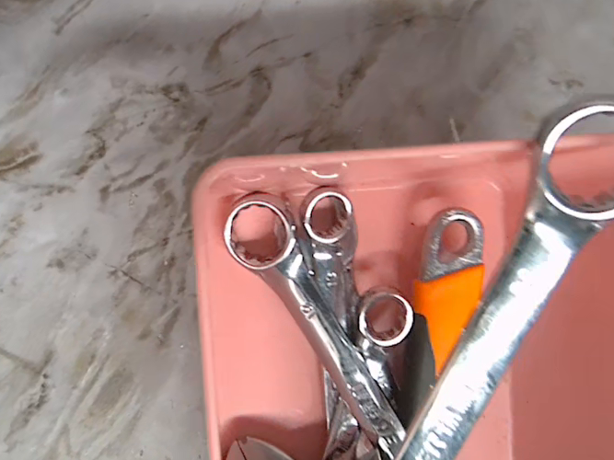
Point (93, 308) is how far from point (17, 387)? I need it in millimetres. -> About 42 millimetres, straight-line.
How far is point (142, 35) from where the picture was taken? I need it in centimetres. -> Around 24 centimetres.
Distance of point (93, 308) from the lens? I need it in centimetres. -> Looks like 24 centimetres.
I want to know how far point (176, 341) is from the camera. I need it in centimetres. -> I'd estimate 25 centimetres.
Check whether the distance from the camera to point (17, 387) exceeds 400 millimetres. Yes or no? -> No.
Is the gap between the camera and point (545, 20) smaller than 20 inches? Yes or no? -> Yes.
